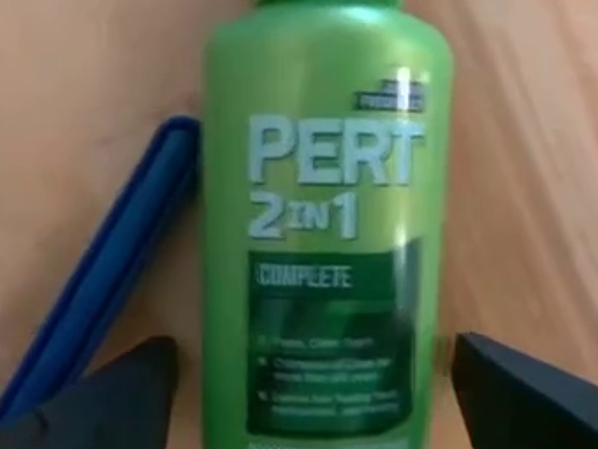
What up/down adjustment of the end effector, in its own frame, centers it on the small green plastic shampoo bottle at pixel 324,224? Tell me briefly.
A correction of 3.3cm up.
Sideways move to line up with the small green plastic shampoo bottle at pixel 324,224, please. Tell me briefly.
Approximately 0.3cm left.
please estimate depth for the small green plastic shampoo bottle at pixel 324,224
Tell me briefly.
Around 7.7cm.
